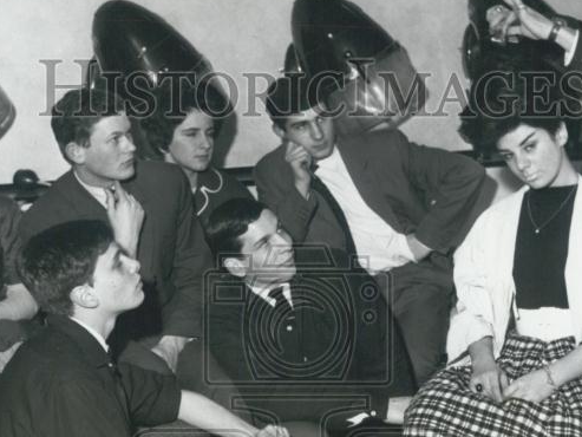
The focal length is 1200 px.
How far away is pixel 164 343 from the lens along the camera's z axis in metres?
3.10

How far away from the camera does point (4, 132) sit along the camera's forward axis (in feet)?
11.0

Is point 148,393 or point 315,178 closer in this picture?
point 148,393

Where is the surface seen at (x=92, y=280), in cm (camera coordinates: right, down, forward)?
(-40, 13, 245)

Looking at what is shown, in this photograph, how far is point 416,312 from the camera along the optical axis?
10.6ft

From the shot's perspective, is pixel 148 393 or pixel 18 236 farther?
pixel 18 236

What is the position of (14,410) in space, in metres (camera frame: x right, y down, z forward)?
(-0.55, 0.38, 2.37)

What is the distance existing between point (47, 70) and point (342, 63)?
795 mm

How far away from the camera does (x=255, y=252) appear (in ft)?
9.70

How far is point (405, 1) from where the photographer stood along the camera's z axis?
3486 mm

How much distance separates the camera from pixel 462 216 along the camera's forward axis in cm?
329

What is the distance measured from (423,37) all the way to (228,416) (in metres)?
1.37

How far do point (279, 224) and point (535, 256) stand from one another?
0.75 meters

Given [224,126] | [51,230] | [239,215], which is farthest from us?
[224,126]

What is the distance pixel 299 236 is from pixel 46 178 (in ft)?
2.46

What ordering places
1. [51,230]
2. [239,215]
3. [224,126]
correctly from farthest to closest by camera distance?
[224,126], [239,215], [51,230]

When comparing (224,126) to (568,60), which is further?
(224,126)

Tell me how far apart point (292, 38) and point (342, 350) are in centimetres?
94

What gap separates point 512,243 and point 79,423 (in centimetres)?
105

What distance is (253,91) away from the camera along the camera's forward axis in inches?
134

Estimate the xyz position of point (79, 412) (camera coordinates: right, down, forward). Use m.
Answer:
(-0.41, 0.38, 2.32)

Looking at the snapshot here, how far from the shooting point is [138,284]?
2.51m

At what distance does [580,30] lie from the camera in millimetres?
2819
